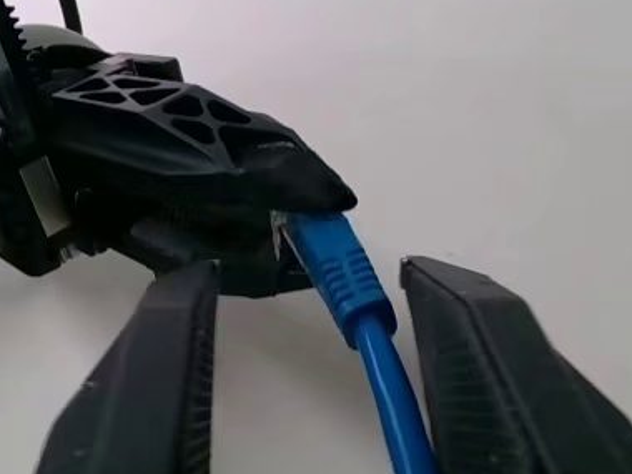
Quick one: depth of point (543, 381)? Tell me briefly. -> Point (543, 381) sits about 0.069 meters away.
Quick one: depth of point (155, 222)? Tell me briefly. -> Point (155, 222) sits about 0.147 meters away.
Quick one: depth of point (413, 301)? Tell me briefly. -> Point (413, 301) sits about 0.100 meters away.
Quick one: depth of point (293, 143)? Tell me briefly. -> Point (293, 143) sits about 0.116 meters away.
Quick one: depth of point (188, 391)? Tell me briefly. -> Point (188, 391) sits about 0.065 meters away.
